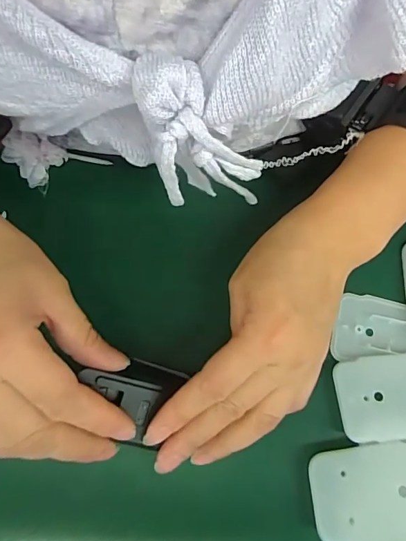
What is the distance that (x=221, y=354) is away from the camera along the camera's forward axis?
8.47 inches

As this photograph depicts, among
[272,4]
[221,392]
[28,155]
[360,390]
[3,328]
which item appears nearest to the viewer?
[272,4]

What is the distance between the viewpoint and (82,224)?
308 mm

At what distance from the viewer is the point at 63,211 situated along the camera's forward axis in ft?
1.015

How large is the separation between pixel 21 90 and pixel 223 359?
156 millimetres

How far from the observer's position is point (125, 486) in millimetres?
256

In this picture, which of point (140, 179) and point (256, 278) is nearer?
point (256, 278)

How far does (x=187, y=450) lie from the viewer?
0.231 meters

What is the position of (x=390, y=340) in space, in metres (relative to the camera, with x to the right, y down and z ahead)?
(0.117, 0.043, 0.255)

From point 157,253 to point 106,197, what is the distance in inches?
2.26

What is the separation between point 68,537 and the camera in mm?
245

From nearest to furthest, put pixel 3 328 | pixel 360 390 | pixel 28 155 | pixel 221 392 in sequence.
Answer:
1. pixel 3 328
2. pixel 221 392
3. pixel 360 390
4. pixel 28 155

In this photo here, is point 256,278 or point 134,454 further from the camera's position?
point 134,454

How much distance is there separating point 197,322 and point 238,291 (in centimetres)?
6.6

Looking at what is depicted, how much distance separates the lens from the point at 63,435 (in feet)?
0.678

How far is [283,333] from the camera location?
206 mm

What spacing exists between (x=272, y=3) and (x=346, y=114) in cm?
13.1

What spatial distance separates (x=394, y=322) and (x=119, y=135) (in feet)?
0.650

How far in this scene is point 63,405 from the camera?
19.9 centimetres

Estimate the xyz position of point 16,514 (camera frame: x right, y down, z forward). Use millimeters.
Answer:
(-102, 134, 255)

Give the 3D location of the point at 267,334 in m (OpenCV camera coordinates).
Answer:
(0.032, 0.030, 0.205)

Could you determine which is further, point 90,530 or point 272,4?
point 90,530

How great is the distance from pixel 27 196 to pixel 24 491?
18.9 centimetres
